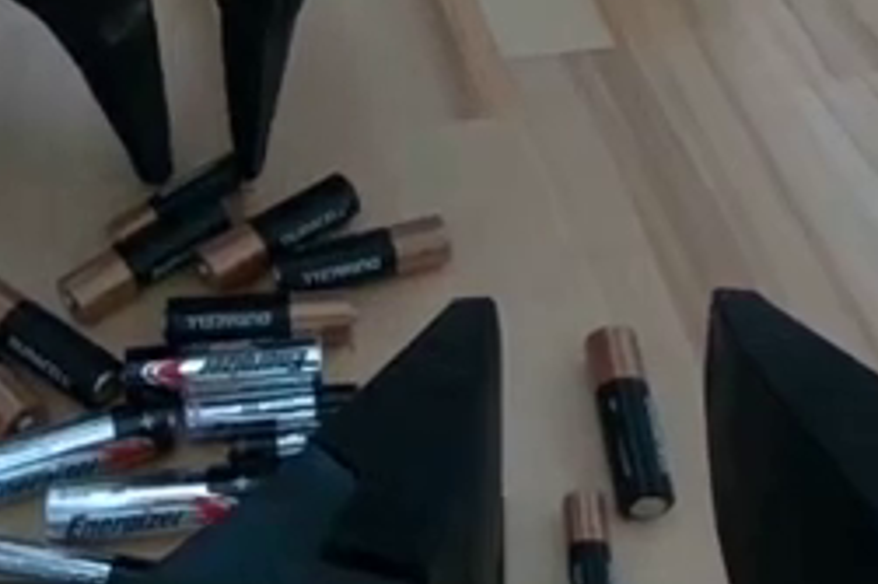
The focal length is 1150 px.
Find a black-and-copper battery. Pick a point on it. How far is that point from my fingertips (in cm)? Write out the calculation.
Where the fingertips would meet: pixel (583, 347), depth ≈ 10.9 cm
Black-and-copper battery: pixel (411, 250), depth ≈ 31.8 cm
Forward = object depth − fingertip depth = 31.8 − 10.9 = 20.9 cm
Right of the fingertips ≈ -2.8 cm
Down from the fingertips ≈ 0.8 cm
Distance = √(forward² + right² + down²) = √(20.9² + (-2.8)² + 0.8²) = 21.1 cm
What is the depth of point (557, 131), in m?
0.367
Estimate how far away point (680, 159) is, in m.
0.362
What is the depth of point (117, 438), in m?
0.270
